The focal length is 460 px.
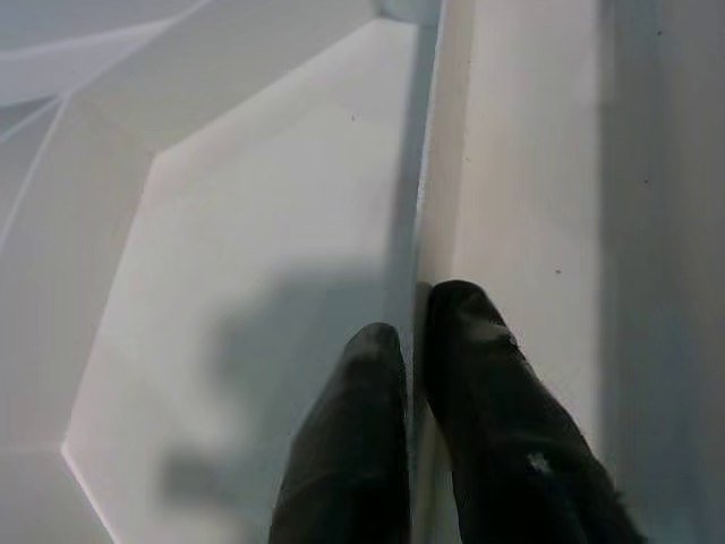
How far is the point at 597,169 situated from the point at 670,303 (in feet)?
0.139

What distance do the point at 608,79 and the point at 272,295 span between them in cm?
12.3

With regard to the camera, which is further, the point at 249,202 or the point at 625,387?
the point at 249,202

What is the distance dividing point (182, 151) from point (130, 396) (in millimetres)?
107

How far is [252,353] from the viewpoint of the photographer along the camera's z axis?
147mm

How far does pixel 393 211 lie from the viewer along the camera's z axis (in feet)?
0.479

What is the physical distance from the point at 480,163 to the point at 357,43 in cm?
8.2

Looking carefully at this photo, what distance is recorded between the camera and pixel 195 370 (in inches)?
6.13

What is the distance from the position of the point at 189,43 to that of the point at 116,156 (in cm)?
6.0

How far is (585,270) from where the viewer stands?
11.6 centimetres

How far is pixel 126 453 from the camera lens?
0.156m

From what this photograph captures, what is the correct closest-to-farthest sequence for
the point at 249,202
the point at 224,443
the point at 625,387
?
the point at 625,387 → the point at 224,443 → the point at 249,202

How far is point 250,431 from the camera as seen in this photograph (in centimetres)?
13.6

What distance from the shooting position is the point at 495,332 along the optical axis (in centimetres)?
7.7

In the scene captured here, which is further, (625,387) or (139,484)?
(139,484)

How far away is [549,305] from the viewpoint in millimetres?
115

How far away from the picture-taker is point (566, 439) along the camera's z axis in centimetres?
6.1

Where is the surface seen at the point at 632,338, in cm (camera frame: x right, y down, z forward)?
(6.1, 1.5, 10.5)

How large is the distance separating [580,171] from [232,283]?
0.116m

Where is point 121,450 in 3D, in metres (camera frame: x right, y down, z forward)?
(-0.084, 0.061, 0.158)

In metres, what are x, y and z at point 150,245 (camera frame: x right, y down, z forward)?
(-0.092, -0.011, 0.194)

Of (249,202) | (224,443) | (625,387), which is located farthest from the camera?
(249,202)

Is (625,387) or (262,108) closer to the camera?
(625,387)
